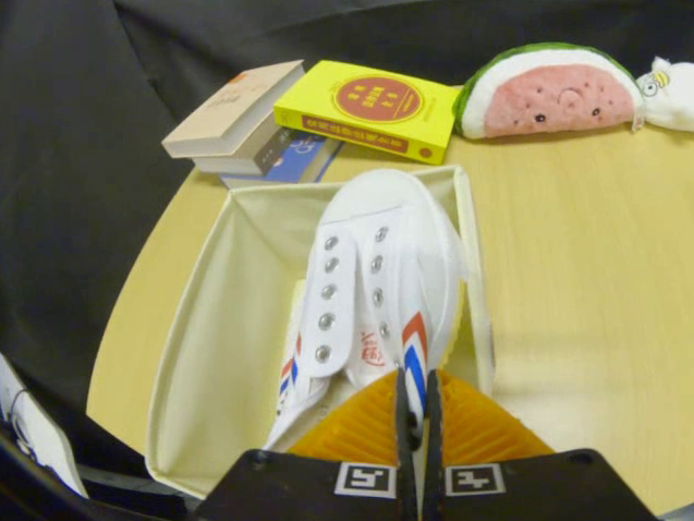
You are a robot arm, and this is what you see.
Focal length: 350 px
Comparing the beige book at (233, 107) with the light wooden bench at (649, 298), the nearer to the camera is the light wooden bench.
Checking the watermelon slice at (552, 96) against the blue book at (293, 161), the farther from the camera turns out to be the blue book.
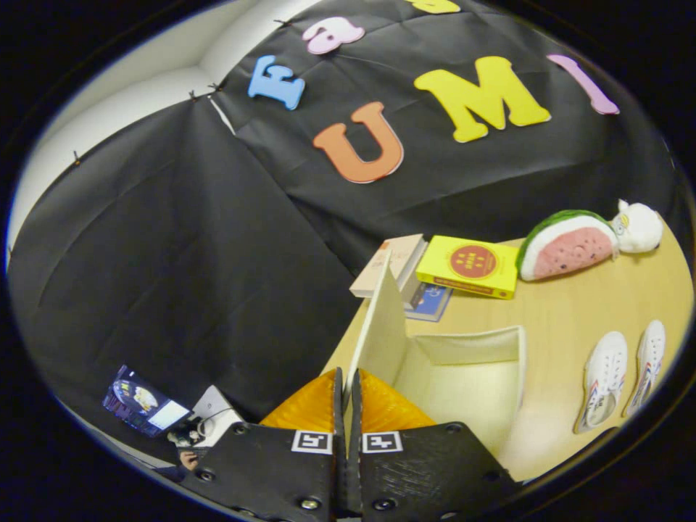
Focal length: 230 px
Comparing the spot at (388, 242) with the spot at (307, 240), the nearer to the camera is the spot at (388, 242).
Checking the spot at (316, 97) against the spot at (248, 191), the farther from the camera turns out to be the spot at (248, 191).
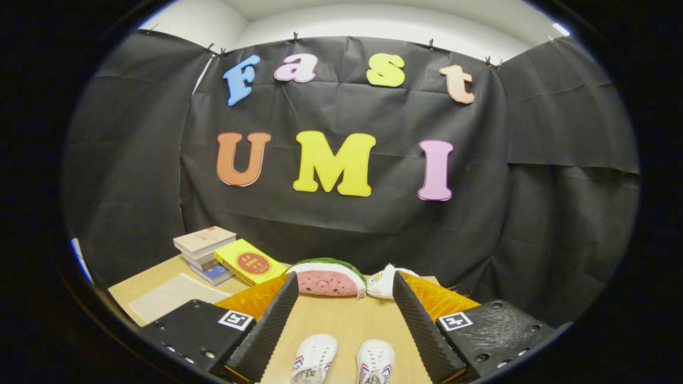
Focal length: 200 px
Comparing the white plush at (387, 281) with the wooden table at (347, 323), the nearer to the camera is the wooden table.
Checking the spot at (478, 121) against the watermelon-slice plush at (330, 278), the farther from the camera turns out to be the spot at (478, 121).
